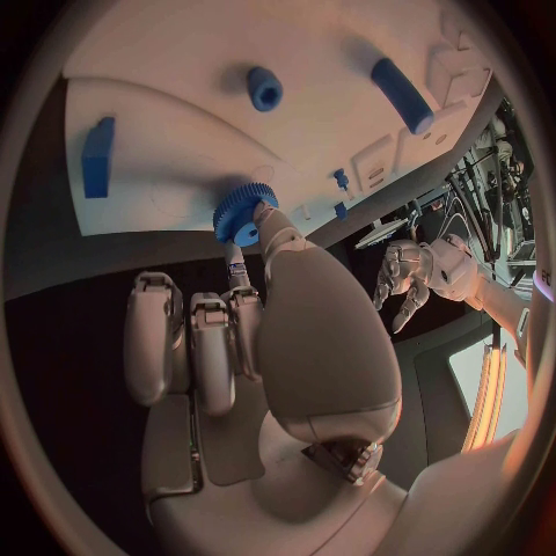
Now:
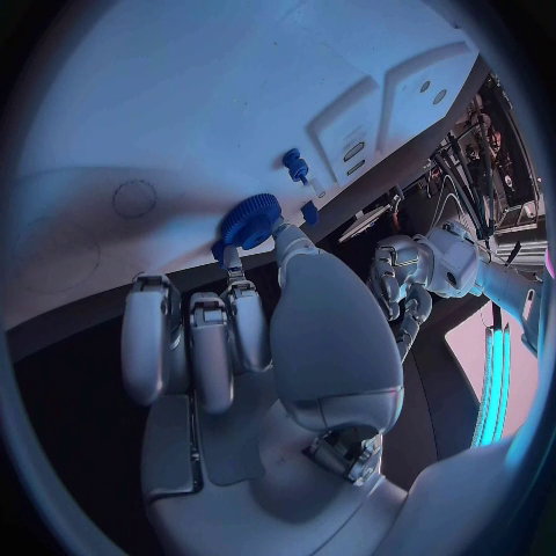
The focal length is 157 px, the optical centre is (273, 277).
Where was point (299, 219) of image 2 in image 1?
[332, 215]
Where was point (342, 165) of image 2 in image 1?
[367, 181]
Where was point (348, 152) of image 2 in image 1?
[372, 173]
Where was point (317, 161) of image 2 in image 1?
[353, 177]
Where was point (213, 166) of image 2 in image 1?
[302, 170]
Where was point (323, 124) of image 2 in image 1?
[360, 158]
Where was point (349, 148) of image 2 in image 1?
[373, 171]
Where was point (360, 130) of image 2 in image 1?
[382, 161]
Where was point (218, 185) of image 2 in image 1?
[299, 181]
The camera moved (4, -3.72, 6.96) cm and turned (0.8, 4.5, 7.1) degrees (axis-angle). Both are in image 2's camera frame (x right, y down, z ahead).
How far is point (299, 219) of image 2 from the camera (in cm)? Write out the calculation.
In image 1: (332, 215)
Lens distortion: too large to triangulate
Depth by eye ≈ 23.4 cm
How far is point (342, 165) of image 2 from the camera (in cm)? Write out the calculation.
In image 1: (367, 181)
Lens distortion: too large to triangulate
Depth by eye ≈ 13.4 cm
